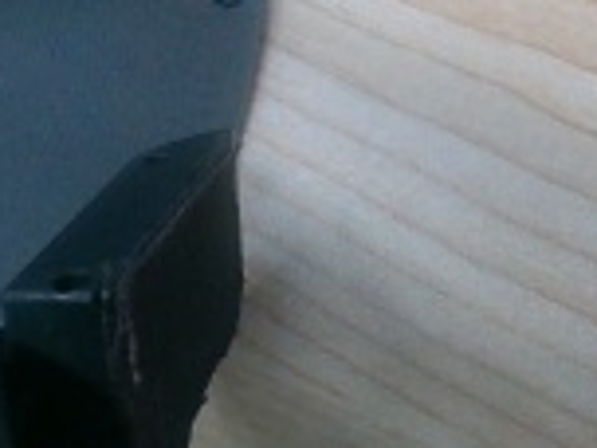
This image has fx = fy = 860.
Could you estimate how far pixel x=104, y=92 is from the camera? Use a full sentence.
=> Looking through the camera, pixel x=104, y=92 is about 112 mm away.
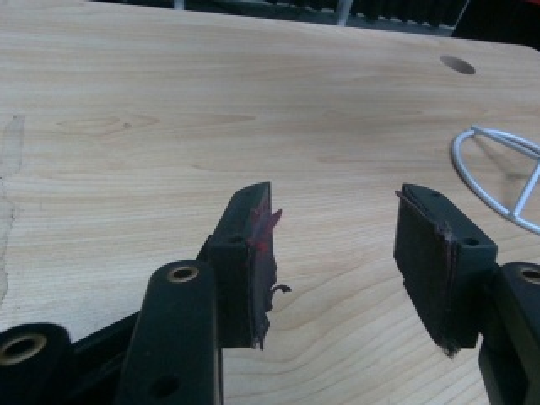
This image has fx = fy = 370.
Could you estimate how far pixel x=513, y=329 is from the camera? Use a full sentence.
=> Looking through the camera, pixel x=513, y=329 is about 59 mm away.
